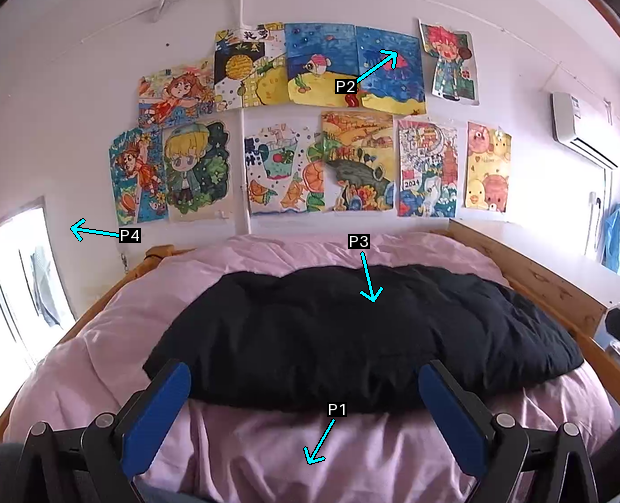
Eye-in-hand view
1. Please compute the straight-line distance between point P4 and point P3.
1.323 m
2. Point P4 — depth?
0.911 m
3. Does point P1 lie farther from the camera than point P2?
no
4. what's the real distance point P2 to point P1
1.183 m
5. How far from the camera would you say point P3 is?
0.260 m
